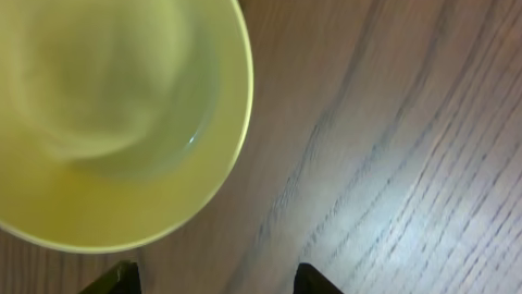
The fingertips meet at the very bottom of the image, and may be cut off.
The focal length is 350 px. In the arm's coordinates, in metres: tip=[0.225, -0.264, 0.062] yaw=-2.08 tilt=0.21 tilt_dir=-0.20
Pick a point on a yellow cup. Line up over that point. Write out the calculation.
Yellow cup: at (90, 186)
Going straight down, the gripper lands at: (223, 201)
Offset right in the picture ~ -0.061 m
Offset up in the picture ~ 0.008 m
Picture right, in the arm's axes = (cos(yaw), sin(yaw)) = (cos(-2.08), sin(-2.08)) = (-0.487, -0.873)
Picture up, in the arm's axes = (-sin(yaw), cos(yaw)) = (0.873, -0.487)
Move = offset right * picture right + offset up * picture up = -0.061 * (-0.487, -0.873) + 0.008 * (0.873, -0.487) = (0.037, 0.049) m
New position = tip + move = (0.225, -0.264) + (0.037, 0.049) = (0.262, -0.215) m
Distance to move = sqrt(0.037**2 + 0.049**2) = 0.061 m
Lined up already (within 0.02 m)? 0.061 >= 0.02, so no
